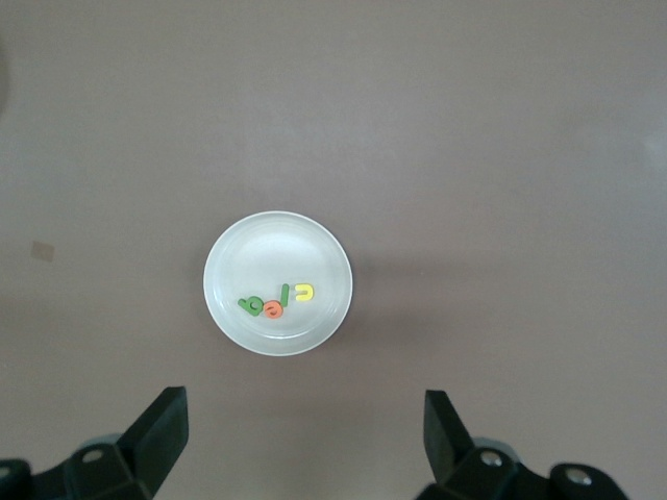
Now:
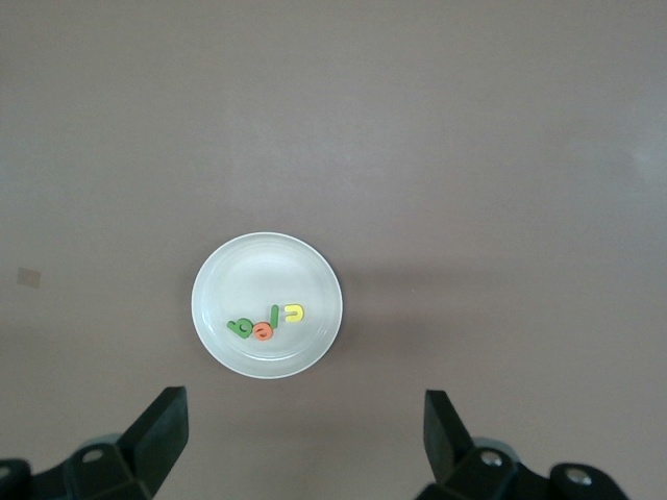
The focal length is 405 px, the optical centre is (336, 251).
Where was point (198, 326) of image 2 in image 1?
[210, 303]
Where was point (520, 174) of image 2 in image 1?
[532, 160]
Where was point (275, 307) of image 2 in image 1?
[286, 286]
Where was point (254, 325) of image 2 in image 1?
[265, 303]
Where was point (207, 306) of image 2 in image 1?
[219, 283]
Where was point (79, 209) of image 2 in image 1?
[93, 185]
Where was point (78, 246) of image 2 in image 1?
[92, 221]
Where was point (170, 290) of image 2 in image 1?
[182, 266]
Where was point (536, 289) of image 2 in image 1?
[543, 274]
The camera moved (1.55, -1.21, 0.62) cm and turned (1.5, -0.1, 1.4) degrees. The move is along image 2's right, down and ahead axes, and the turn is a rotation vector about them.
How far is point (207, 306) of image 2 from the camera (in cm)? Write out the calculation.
Match in image 1: (219, 283)
Lens distortion: small
Without the rotation = (219, 283) rotated by (-1.5, 0.1, -1.4) degrees = (220, 297)
Shift in x = 220 - 207 = 13 px
Pixels from centre = 220 - 336 = -116 px
Depth = (focal length · move right - pixels from centre · move ahead) / shift = (405 · 1.55 - (-116) · 0.62) / 13 = (627.75 - (-71.92)) / 13 = 699.67 / 13 = 53.8 cm
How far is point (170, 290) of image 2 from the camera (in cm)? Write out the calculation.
Match in image 1: (182, 266)
Lens distortion: small
Without the rotation = (182, 266) rotated by (-1.5, 0.1, -1.4) degrees = (183, 280)
Shift in x = 183 - 170 = 13 px
Pixels from centre = 183 - 336 = -153 px
Depth = (focal length · move right - pixels from centre · move ahead) / shift = (405 · 1.55 - (-153) · 0.62) / 13 = (627.75 - (-94.86)) / 13 = 722.61 / 13 = 55.6 cm
